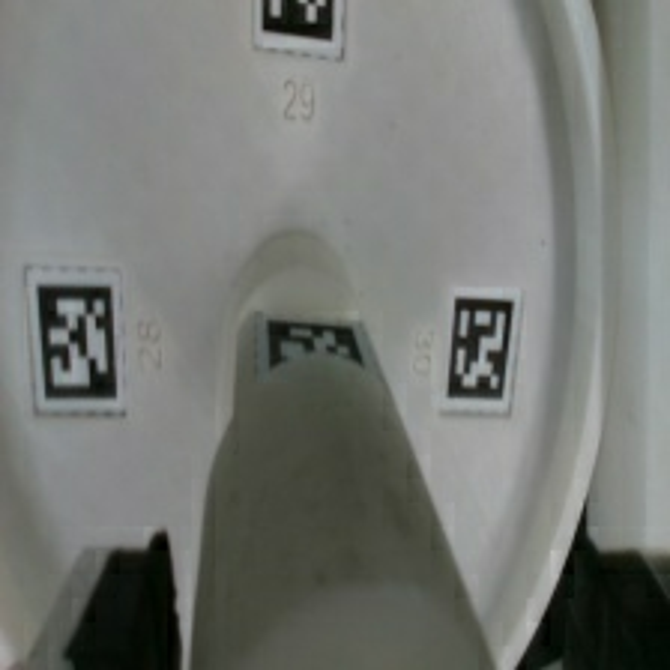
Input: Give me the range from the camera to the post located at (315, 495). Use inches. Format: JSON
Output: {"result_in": 2.4}
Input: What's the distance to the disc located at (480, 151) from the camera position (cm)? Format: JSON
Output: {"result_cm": 14.5}
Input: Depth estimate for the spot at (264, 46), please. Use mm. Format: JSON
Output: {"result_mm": 131}
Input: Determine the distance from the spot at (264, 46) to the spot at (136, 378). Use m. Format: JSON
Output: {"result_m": 0.066}
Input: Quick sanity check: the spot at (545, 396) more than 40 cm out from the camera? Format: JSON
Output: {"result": false}
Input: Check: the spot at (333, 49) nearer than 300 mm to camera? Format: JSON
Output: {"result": true}
